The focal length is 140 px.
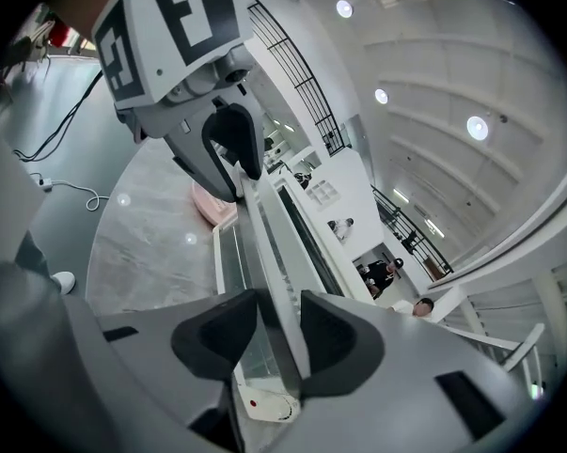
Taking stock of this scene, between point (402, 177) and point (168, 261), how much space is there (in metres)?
7.273

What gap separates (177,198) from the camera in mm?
324

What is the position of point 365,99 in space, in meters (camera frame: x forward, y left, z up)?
(3.419, -2.857, 4.354)

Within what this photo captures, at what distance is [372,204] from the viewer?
351.9 centimetres

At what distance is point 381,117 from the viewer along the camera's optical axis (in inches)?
148.57

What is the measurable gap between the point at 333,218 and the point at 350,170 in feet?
6.197

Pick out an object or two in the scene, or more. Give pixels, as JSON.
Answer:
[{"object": "bar", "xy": [271, 245]}]

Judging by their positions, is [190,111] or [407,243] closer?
[190,111]

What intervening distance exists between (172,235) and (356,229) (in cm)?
385.5

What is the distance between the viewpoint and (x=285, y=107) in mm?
3670

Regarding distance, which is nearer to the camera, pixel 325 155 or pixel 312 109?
pixel 312 109

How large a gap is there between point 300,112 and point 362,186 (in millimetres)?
3033

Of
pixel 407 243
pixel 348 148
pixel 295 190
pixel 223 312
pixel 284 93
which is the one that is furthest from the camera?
pixel 348 148

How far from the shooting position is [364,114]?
3836mm

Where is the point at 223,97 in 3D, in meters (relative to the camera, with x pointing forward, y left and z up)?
(0.087, 0.051, 0.108)

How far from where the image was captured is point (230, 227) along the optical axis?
0.342m

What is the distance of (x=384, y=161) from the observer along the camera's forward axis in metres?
5.048

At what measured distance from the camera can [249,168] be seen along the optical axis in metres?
0.162
